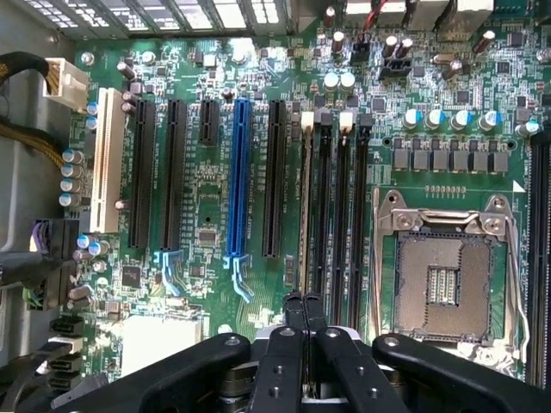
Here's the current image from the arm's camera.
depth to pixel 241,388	98 mm
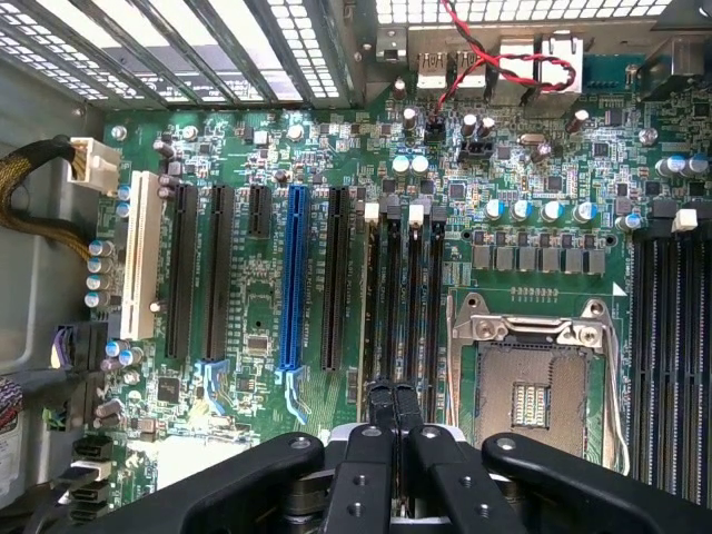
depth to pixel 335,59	177 mm
